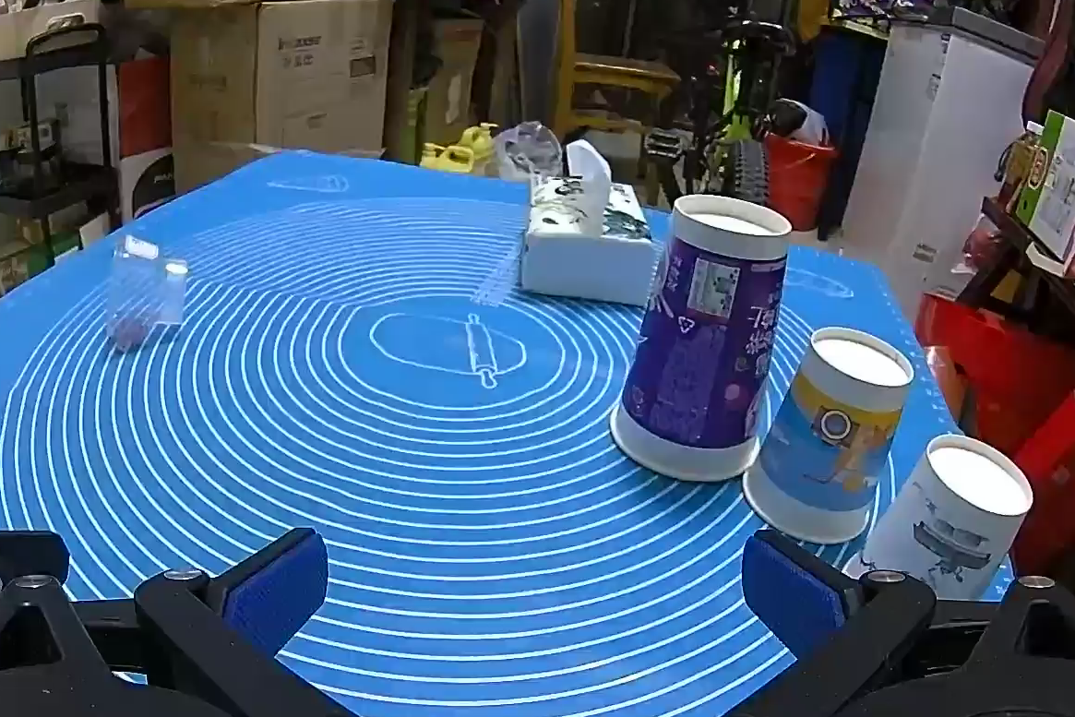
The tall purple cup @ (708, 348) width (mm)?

65 mm

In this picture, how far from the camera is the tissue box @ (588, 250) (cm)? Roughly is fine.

47 cm

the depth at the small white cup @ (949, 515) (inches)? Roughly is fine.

9 in

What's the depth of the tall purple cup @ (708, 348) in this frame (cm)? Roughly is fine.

30 cm

